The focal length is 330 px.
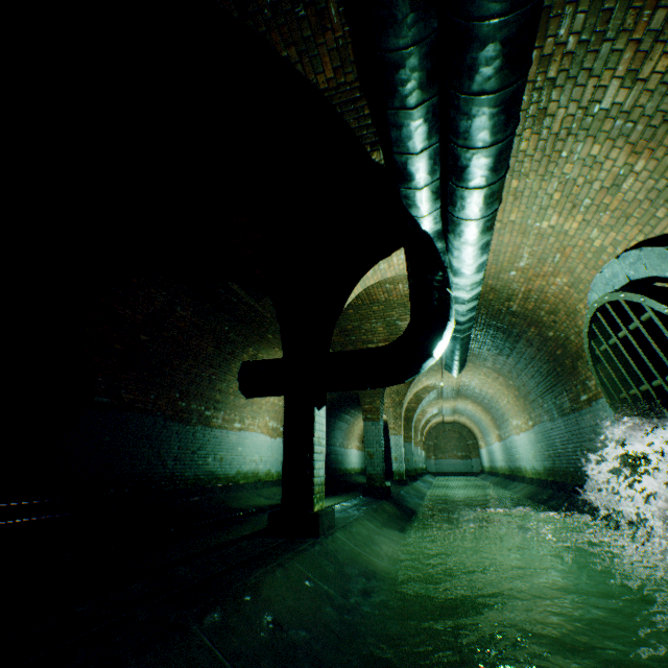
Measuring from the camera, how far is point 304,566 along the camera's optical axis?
279 cm

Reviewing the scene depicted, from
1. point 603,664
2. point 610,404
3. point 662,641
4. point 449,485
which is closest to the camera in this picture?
point 603,664

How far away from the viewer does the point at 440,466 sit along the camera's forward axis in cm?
3052

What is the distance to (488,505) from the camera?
1032 cm

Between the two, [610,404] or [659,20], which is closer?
[659,20]

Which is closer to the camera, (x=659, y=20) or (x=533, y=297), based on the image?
(x=659, y=20)

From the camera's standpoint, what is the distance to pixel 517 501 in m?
10.0

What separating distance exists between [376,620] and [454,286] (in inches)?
180

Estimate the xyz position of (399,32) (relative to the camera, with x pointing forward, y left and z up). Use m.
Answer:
(2.52, -0.49, 2.27)

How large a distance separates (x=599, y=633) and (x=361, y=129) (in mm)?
5037

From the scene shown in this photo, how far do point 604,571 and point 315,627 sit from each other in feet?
12.3

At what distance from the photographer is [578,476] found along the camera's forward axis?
8078 mm

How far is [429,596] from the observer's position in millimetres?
2914

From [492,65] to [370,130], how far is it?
1586mm

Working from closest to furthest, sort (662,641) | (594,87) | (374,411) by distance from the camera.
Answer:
1. (662,641)
2. (594,87)
3. (374,411)

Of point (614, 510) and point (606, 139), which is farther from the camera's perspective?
point (614, 510)

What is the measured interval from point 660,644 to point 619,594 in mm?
1086

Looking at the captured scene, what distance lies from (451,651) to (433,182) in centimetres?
420

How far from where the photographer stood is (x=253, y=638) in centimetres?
179

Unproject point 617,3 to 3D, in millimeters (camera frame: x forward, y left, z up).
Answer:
(2705, -2295, 2675)

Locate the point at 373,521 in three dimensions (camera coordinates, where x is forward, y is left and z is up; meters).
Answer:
(5.20, -0.61, -2.92)

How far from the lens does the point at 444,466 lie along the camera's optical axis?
1199 inches

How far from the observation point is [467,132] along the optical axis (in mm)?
2941
